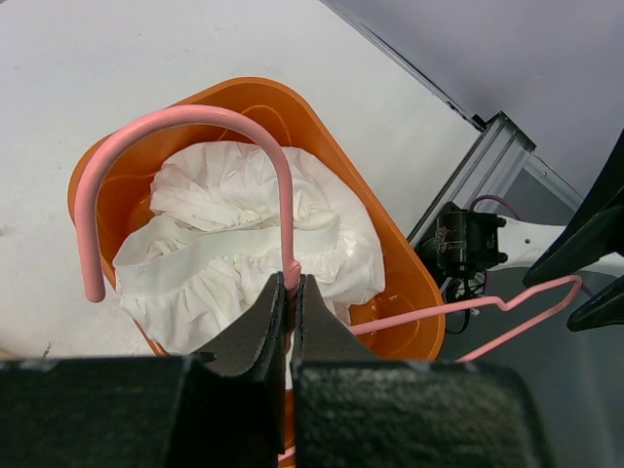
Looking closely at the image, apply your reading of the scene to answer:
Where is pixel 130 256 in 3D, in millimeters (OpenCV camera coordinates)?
(-161, 17, 342)

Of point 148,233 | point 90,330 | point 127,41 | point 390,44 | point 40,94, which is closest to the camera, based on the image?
point 148,233

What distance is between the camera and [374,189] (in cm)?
63.1

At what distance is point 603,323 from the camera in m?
0.229

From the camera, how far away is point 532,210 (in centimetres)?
69.1

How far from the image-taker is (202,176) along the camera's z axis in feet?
1.442

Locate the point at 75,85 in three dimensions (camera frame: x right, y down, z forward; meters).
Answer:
(-0.349, -0.228, 0.564)

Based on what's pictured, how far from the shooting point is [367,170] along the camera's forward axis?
63.6 cm

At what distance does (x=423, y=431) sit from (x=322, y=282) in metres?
0.383

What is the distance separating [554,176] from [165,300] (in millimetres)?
720

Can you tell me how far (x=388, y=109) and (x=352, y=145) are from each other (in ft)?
0.340

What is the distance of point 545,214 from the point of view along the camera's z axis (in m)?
0.695

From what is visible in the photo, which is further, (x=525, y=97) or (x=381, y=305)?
(x=525, y=97)

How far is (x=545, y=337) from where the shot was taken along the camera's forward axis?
25.01 inches

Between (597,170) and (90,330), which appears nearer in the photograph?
(90,330)

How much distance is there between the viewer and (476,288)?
61.5 centimetres

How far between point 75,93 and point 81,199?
1.917 ft

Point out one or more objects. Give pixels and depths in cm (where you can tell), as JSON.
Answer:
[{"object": "pink hanger", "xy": [185, 115]}, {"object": "orange tub", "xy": [250, 90], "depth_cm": 44.8}, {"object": "white skirt", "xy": [234, 245], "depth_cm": 40.8}]
